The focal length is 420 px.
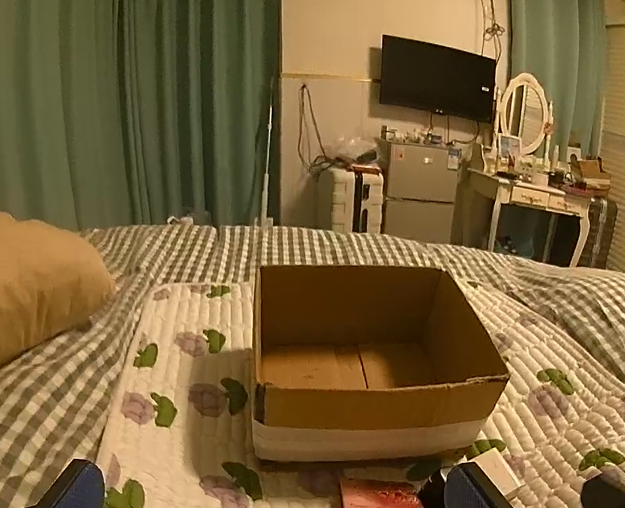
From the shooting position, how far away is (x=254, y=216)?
8.446 ft

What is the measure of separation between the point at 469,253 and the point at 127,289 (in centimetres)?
65.0

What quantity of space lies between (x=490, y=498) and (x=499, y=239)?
102.76 inches

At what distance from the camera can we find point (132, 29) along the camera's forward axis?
2.089m

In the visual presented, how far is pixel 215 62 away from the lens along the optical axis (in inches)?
88.33

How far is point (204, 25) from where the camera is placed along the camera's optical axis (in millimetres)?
2194

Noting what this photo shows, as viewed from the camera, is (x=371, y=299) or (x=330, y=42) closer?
(x=371, y=299)

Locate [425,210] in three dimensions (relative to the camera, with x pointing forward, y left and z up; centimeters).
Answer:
(224.2, -62.3, 25.9)

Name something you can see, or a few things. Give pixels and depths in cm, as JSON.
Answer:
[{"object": "reddish wallet", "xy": [381, 502], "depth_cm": 29.2}]

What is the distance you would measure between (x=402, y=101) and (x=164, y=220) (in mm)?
1627

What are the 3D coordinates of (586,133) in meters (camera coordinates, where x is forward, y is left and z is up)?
(2.427, -1.947, 0.977)

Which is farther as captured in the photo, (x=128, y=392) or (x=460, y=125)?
(x=460, y=125)

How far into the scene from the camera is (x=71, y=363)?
30.6cm

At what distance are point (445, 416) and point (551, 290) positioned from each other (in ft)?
1.182

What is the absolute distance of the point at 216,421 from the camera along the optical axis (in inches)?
14.55

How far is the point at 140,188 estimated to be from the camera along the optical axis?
239.3 centimetres

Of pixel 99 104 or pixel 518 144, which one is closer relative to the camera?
pixel 99 104

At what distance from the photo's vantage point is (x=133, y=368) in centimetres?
39.7
